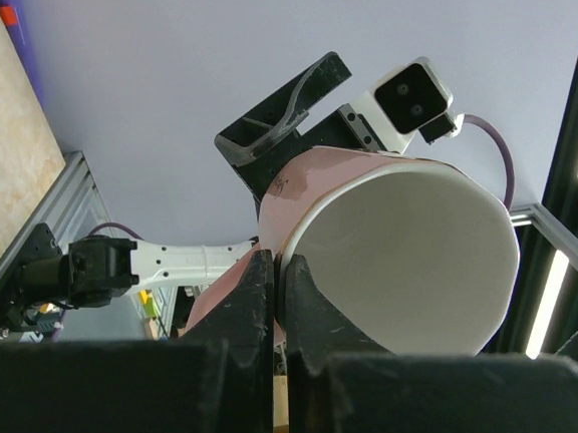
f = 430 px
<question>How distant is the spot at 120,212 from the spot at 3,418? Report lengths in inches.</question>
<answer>approx 36.6 in</answer>
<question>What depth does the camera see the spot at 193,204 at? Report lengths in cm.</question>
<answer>Maybe 90.4 cm.</answer>
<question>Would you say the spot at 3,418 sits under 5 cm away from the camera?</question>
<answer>Yes.</answer>
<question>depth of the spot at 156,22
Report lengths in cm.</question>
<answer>I'd estimate 69.4 cm.</answer>
